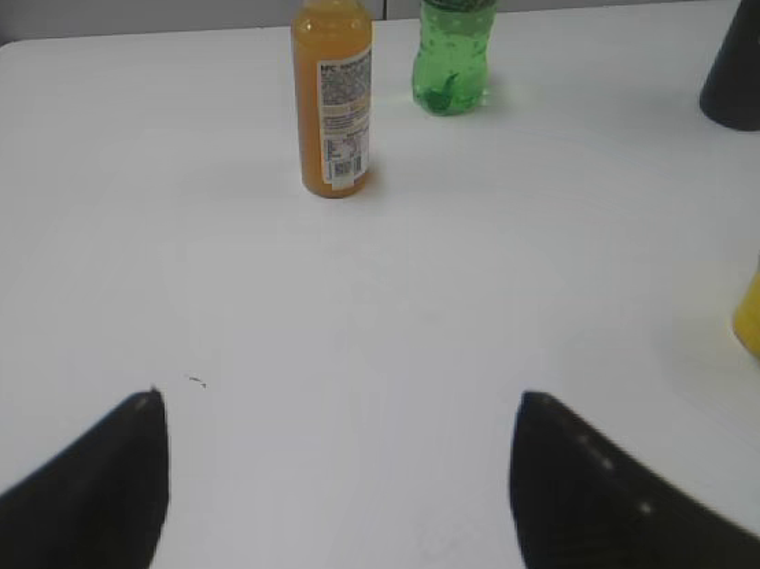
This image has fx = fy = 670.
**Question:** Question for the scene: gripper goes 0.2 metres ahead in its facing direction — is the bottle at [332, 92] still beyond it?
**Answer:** yes

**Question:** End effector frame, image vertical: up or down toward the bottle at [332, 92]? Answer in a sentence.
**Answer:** In the wrist camera frame, the gripper points at the bottle at [332, 92] by going up.

